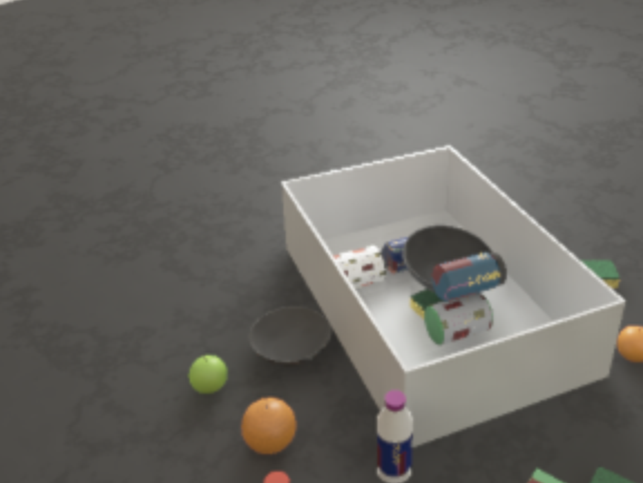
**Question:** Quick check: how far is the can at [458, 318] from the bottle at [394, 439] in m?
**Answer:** 0.33 m

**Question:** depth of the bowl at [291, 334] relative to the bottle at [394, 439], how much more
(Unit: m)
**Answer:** 0.34 m

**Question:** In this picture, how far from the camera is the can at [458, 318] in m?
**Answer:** 1.33 m

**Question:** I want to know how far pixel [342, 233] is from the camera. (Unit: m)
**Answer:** 1.67 m

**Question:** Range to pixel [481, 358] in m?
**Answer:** 1.13 m

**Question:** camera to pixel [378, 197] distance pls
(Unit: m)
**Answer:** 1.66 m

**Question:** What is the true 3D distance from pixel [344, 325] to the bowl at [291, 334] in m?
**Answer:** 0.12 m

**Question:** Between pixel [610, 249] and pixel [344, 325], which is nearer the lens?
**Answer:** pixel [344, 325]

